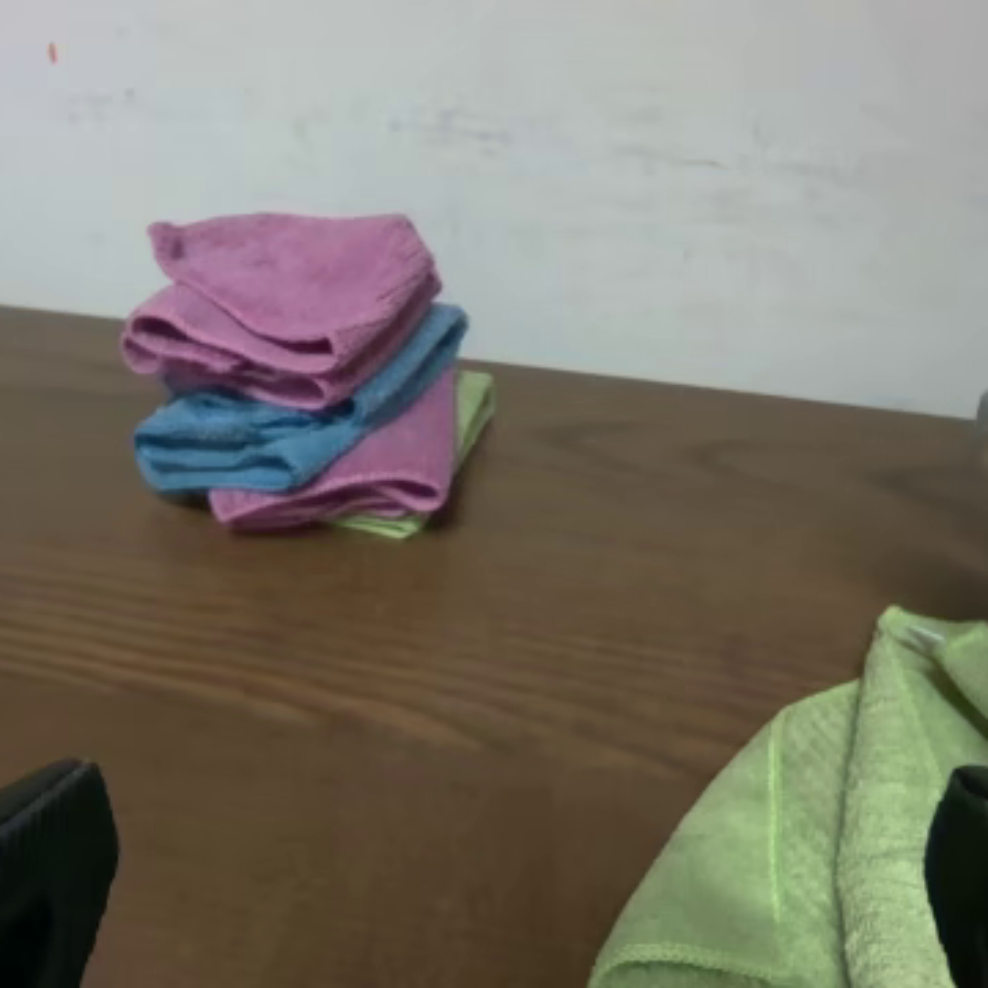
What's the remaining forward stroke to the cloth seen at column 879, row 827, in cm? Reply in plain English.
Answer:
Projected onto the approach axis, the distance from the fingertips to the cloth seen at column 879, row 827 comes to 13.9 centimetres.
How far to the left or right of where the gripper is pointing is the cloth seen at column 879, row 827, in cm? Reply in plain English.
Answer:
The TCP must translate sideways to align with the cloth seen at column 879, row 827, by 11.9 centimetres to the right.
